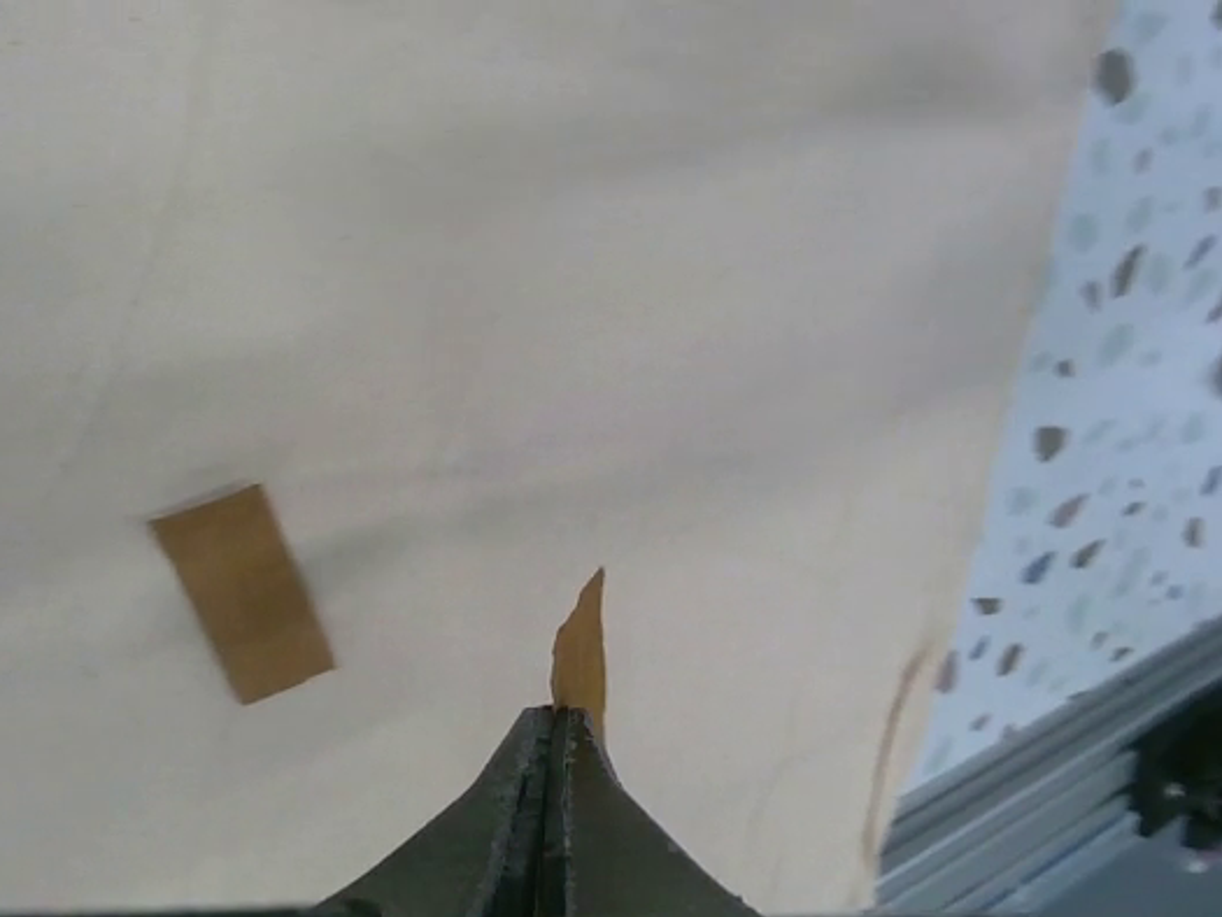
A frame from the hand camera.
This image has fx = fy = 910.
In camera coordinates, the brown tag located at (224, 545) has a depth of 0.21 m.
